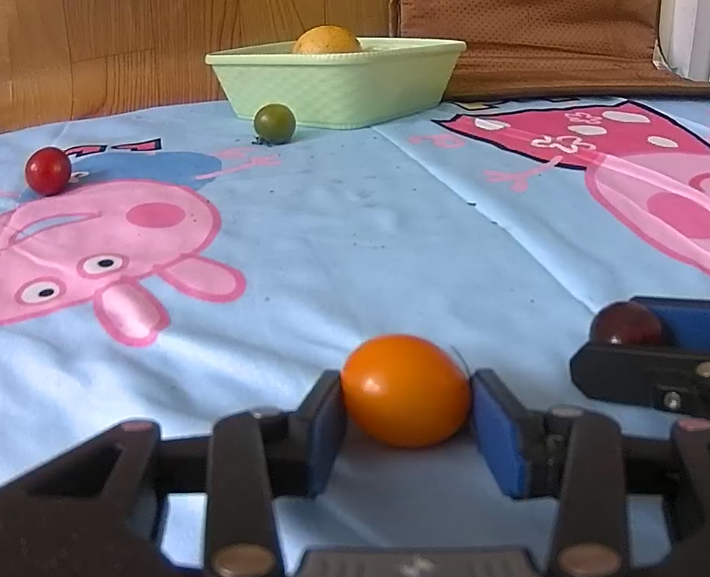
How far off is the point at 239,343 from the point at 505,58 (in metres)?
0.534

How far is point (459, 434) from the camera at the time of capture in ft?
0.514

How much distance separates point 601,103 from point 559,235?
0.944 ft

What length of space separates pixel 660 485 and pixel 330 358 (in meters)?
0.118

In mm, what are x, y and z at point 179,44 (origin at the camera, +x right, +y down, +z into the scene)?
(-181, -240, 533)

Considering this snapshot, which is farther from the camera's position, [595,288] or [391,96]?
[391,96]

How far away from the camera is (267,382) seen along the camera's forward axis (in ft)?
0.584

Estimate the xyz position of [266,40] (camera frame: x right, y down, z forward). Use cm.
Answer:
(-9.6, -25.2, 56.0)

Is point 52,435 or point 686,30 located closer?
point 52,435

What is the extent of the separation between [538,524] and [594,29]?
0.670 meters

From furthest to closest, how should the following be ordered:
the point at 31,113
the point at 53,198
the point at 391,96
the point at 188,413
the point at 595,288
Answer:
the point at 31,113 > the point at 391,96 > the point at 53,198 > the point at 595,288 > the point at 188,413

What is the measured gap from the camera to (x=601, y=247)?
245 millimetres

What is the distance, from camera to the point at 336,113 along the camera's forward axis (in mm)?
395

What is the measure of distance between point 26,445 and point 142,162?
0.241 m

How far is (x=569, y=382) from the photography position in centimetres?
17.5

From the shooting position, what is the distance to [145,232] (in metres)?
0.265

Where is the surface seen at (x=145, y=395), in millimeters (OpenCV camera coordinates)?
(-65, 33, 172)

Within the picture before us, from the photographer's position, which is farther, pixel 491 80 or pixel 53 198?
pixel 491 80

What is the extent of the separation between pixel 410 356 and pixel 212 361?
74 millimetres

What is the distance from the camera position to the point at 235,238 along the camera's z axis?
26.0 cm

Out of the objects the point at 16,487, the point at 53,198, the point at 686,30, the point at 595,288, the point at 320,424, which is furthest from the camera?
the point at 686,30

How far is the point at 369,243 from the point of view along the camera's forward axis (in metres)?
0.251

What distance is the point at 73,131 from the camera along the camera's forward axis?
446 mm
